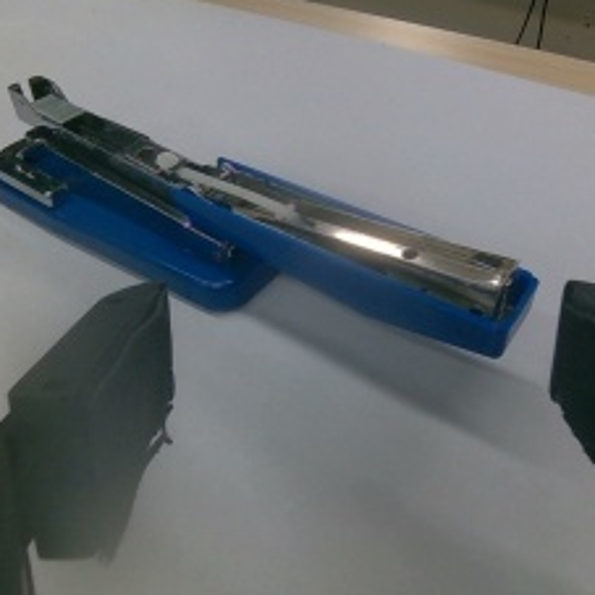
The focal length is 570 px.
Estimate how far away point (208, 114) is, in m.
0.291
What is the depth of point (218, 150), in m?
0.263
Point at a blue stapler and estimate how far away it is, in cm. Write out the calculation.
Location: (208, 226)
Edges: (227, 307), (277, 178)
Span in the image = √((277 - 227)² + (307 - 178)²) = 138 px
Real span ≈ 4.5 cm
Depth = focal length · real span / span in the image = 570 · 4.5 / 138 = 18.6 cm
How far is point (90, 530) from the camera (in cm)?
6.6
